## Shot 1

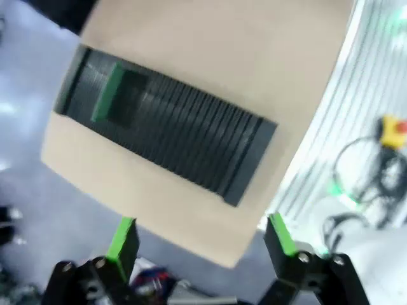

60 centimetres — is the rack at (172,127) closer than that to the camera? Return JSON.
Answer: {"result": true}
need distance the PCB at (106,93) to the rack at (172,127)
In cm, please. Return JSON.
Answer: {"result_cm": 15.2}
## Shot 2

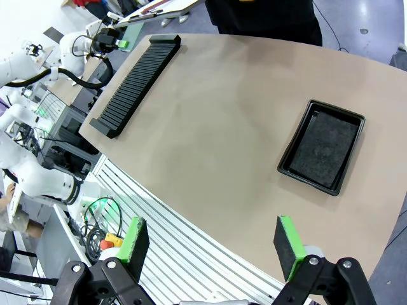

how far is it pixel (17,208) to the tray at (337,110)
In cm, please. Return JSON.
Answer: {"result_cm": 243.6}
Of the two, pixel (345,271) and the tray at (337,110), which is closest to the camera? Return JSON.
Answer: {"result": "pixel (345,271)"}
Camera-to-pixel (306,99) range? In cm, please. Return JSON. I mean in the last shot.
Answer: {"result_cm": 51.3}
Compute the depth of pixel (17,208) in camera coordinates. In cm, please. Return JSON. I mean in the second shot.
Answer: {"result_cm": 160.7}
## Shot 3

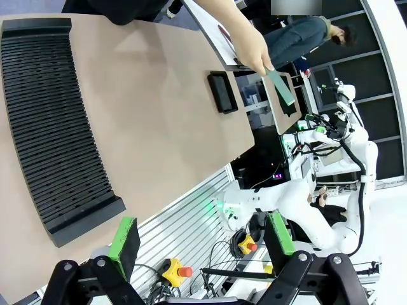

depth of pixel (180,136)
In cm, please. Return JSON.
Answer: {"result_cm": 73.9}
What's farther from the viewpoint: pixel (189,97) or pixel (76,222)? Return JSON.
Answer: {"result": "pixel (189,97)"}
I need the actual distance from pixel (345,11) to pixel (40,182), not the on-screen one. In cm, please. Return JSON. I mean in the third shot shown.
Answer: {"result_cm": 509.6}
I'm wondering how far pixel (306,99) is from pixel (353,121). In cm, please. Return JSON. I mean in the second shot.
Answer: {"result_cm": 13.3}
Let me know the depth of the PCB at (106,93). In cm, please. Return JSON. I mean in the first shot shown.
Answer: {"result_cm": 42.2}
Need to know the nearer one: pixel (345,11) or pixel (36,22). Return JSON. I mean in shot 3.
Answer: {"result": "pixel (36,22)"}
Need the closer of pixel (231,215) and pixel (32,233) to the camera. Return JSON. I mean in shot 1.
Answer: {"result": "pixel (231,215)"}
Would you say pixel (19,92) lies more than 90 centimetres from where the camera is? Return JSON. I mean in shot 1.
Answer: {"result": true}
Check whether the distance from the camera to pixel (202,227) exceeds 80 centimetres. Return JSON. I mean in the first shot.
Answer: {"result": false}
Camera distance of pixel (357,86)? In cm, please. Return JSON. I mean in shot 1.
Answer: {"result_cm": 53.2}
